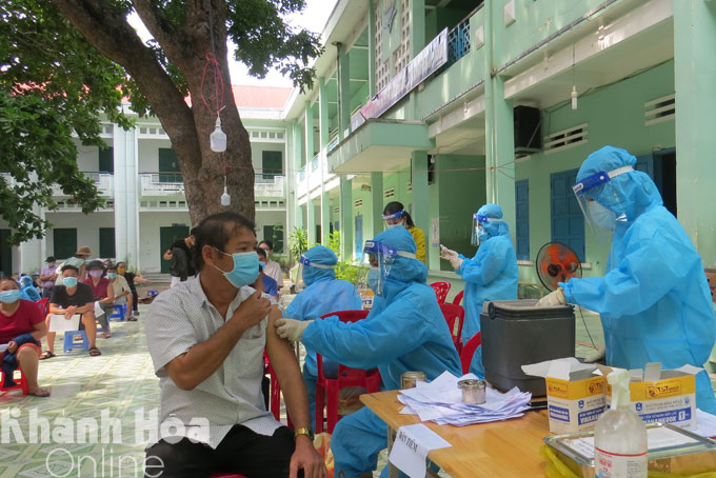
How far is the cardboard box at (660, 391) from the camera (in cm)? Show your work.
Edges: (629, 395), (695, 395)
Actual size ≈ 16.7 cm
Size in the image = 695 - 629 = 66 px
Focal length ≈ 500 px
Distance = focal length * actual size / size in the image = 500 * 16.7 / 66 = 126.5 cm
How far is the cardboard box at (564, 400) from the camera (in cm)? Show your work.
Edges: (525, 373), (603, 374)
Actual size ≈ 20.5 cm
Size in the image = sqrt((603 - 525)^2 + (374 - 373)^2) = 78 px
Distance = focal length * actual size / size in the image = 500 * 20.5 / 78 = 131.4 cm
